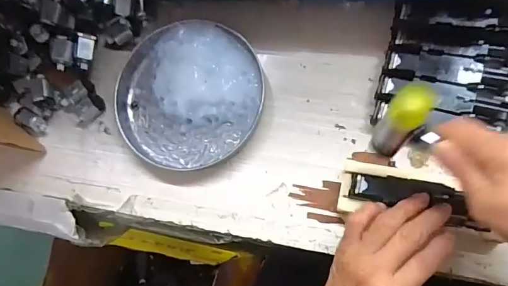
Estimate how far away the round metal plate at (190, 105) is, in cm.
37.3
